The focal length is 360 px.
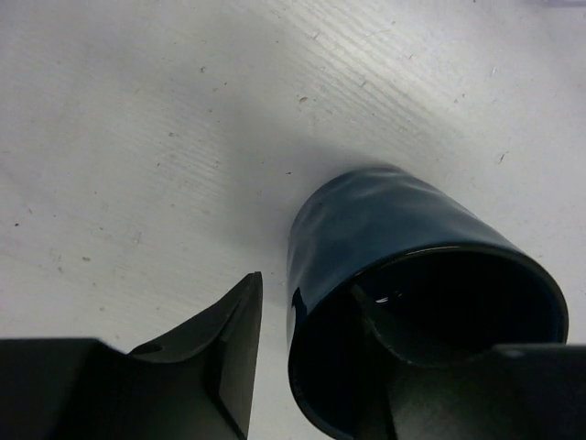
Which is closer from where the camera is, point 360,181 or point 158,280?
point 360,181

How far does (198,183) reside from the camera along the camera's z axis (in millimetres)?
167

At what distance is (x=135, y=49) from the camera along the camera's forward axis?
5.53 inches

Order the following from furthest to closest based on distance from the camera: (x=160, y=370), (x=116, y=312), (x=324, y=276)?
(x=116, y=312), (x=324, y=276), (x=160, y=370)

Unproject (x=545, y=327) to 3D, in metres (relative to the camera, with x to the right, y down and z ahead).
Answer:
(0.080, 0.033, 0.116)

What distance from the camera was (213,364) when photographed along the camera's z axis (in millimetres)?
74

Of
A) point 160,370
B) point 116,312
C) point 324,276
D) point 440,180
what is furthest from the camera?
point 116,312

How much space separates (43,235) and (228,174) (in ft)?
0.32

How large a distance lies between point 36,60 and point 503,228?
8.95 inches

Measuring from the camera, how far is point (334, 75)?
15.1 cm

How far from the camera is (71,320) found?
0.647 feet

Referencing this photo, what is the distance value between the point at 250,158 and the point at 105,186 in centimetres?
6.8

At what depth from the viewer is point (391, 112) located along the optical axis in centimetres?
15.9

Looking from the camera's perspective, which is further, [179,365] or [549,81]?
[549,81]

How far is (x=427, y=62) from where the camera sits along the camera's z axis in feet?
0.49

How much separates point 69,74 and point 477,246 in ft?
0.53

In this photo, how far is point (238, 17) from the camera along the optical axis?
13.8 cm

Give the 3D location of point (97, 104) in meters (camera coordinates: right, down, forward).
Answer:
(-0.084, -0.051, 0.148)

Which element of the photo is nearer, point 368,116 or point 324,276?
point 324,276

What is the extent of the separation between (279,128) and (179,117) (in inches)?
1.69

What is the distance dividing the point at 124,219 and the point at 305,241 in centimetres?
9.3

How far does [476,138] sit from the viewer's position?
0.17m

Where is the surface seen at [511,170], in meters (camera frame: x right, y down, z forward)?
(0.104, -0.027, 0.175)
